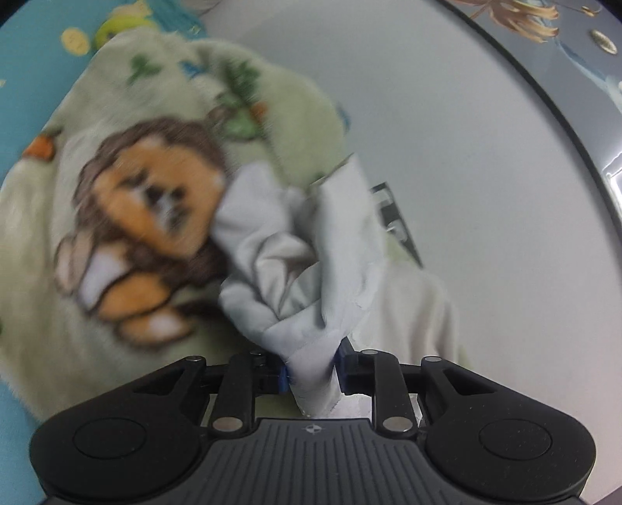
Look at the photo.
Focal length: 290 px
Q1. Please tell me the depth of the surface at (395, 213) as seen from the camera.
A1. 632 mm

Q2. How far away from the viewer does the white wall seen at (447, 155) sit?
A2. 620 mm

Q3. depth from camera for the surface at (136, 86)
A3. 200 mm

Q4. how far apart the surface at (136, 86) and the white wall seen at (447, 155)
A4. 660 mm

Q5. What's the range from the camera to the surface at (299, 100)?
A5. 279 mm

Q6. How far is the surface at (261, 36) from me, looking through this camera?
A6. 886 mm

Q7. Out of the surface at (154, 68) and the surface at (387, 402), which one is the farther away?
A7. the surface at (154, 68)

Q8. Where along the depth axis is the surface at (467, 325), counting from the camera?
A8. 587 mm

